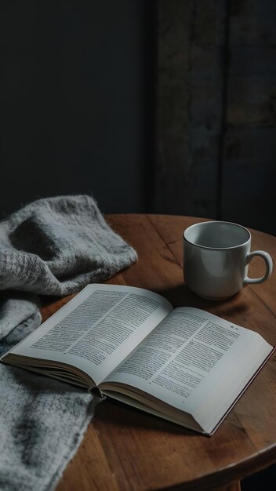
Judging from the image, the book page at (189, 359) is about 19 centimetres long.
From the image, the width of the mug handle at (267, 264) is estimated at 3 centimetres.
For the white mug at (219, 259), the width is 10 centimetres.
Measured end to end, the mug rim at (216, 222) is approximately 9 centimetres.
